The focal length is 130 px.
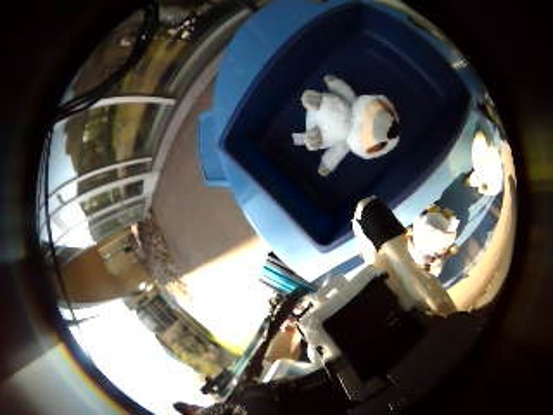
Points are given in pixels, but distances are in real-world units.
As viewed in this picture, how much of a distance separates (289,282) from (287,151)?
42.4 cm

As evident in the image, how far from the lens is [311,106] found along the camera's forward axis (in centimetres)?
13.1

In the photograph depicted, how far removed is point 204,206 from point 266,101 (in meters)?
1.645

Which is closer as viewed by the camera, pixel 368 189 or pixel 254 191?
pixel 368 189

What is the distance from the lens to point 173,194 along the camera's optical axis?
184.9 cm

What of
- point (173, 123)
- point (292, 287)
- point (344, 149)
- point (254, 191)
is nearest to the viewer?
point (344, 149)

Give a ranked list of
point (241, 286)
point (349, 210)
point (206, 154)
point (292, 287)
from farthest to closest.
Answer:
point (241, 286), point (206, 154), point (292, 287), point (349, 210)

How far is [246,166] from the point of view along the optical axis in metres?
0.191

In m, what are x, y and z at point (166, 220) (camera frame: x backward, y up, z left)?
(-2.366, -0.360, 2.392)

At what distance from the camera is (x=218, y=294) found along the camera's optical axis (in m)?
2.347

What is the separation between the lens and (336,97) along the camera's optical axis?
12.6 centimetres

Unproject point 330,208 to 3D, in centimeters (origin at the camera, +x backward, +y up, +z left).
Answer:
(-23.4, -0.8, -10.3)

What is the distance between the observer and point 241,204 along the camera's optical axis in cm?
33.7

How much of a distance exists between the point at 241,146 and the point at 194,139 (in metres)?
1.516

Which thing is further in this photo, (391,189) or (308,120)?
(308,120)

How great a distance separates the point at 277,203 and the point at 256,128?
13.8 centimetres

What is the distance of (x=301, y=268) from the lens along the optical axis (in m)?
0.329

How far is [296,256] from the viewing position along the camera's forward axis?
32.1cm

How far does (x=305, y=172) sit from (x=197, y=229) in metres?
2.057

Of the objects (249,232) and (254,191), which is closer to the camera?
(254,191)

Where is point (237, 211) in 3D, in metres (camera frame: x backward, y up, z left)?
(-1.333, -0.080, 0.391)

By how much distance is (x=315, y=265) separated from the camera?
12.08 inches

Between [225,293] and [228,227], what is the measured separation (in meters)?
1.688
